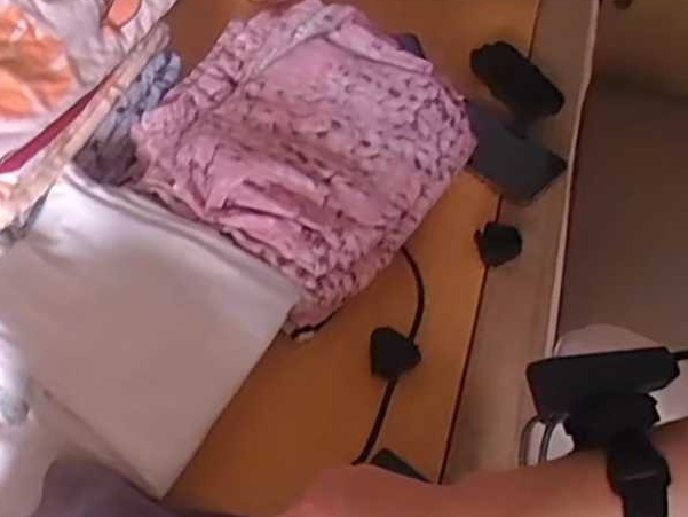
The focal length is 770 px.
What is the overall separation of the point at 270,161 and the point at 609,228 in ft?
4.050

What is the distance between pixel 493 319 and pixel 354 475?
0.919 feet

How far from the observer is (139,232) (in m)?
0.575

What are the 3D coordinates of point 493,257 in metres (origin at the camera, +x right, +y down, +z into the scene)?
(0.128, -0.001, 0.655)

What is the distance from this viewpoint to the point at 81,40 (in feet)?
1.915

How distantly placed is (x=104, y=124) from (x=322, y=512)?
1.310 feet

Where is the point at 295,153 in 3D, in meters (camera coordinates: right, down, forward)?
(-0.039, -0.085, 0.615)

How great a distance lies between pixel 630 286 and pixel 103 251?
1.383m

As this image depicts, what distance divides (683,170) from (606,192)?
0.158 metres

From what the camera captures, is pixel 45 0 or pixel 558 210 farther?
pixel 558 210

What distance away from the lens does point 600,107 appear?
1525 mm

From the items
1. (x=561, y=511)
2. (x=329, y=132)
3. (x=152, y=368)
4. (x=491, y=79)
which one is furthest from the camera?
(x=491, y=79)

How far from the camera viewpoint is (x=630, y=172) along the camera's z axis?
5.208ft

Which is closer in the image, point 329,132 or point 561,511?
point 561,511

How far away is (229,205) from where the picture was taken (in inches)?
23.10

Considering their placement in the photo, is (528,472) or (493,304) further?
(493,304)

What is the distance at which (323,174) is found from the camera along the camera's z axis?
616 millimetres

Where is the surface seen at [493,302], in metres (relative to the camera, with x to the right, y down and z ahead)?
(0.127, 0.037, 0.650)

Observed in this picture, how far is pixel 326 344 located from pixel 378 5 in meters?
0.494

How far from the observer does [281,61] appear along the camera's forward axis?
0.672 m

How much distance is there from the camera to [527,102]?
0.754 meters

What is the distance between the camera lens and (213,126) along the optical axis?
2.029 ft

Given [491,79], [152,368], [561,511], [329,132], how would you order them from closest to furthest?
[561,511], [152,368], [329,132], [491,79]
